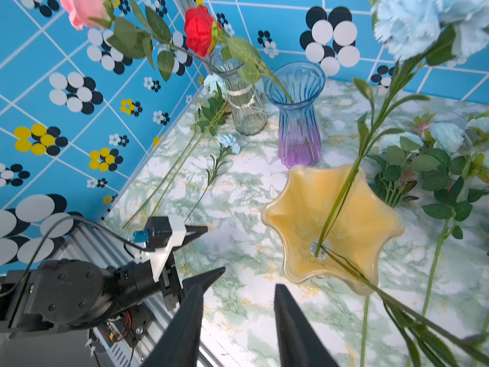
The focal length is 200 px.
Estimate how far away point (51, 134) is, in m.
0.523
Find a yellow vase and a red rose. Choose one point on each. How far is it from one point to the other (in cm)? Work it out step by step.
Yellow vase: at (369, 223), depth ≈ 24.9 cm
Red rose: at (198, 18), depth ≈ 36.6 cm
Offset in the image plane ≈ 39.2 cm
Depth offset = 36.6 - 24.9 = 11.7 cm
Total distance = sqrt(offset in the image plane^2 + depth offset^2) = sqrt(39.2^2 + 11.7^2) = 40.9 cm
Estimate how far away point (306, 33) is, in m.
0.551
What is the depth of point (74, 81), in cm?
52.6
